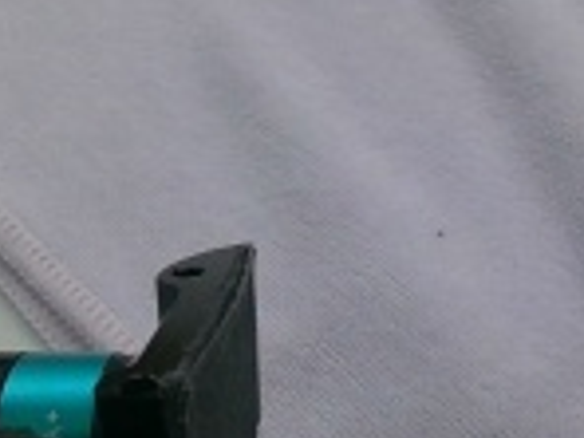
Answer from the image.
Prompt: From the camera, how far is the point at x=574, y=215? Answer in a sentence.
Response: From the viewpoint of this photo, the point at x=574, y=215 is 174 millimeters away.

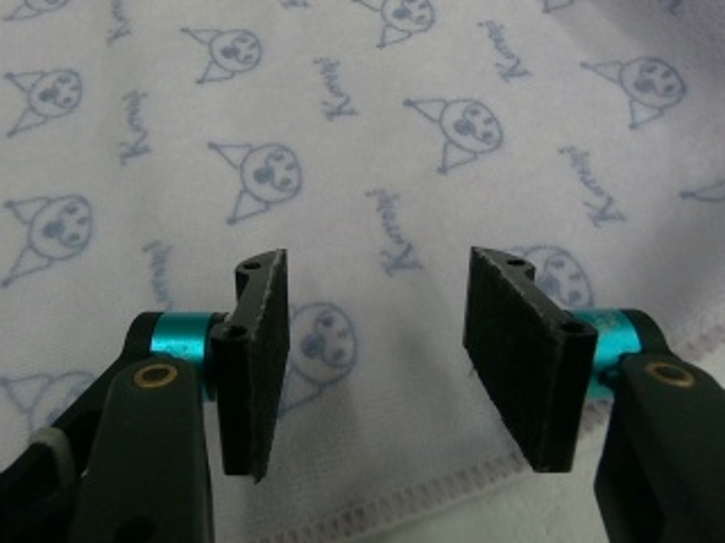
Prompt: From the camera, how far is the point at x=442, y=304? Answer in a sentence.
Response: From the viewpoint of this photo, the point at x=442, y=304 is 166 millimeters away.

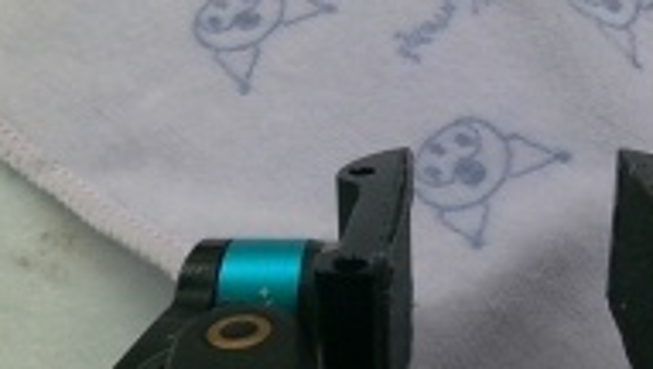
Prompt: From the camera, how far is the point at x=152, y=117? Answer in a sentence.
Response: From the viewpoint of this photo, the point at x=152, y=117 is 151 millimeters away.

